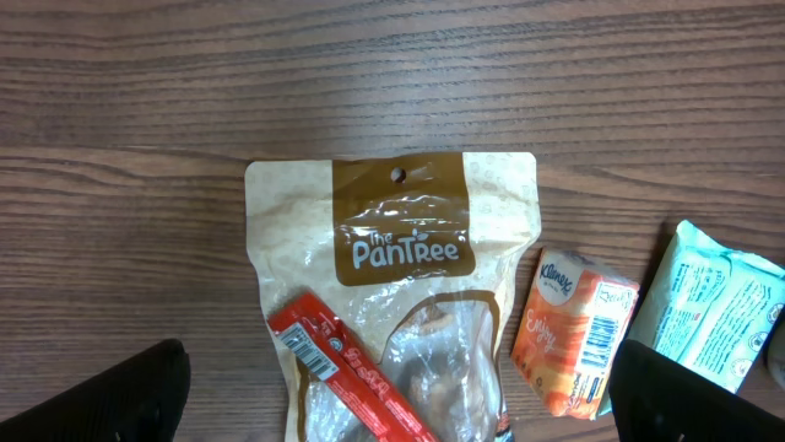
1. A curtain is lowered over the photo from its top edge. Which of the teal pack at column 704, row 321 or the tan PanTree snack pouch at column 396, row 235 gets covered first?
the tan PanTree snack pouch
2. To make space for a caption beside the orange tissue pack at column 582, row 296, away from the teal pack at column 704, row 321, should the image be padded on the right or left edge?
left
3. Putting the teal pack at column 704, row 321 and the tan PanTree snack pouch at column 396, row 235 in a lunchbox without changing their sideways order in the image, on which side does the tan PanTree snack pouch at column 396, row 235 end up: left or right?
left
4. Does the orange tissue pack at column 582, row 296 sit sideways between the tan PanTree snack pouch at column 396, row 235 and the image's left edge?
no
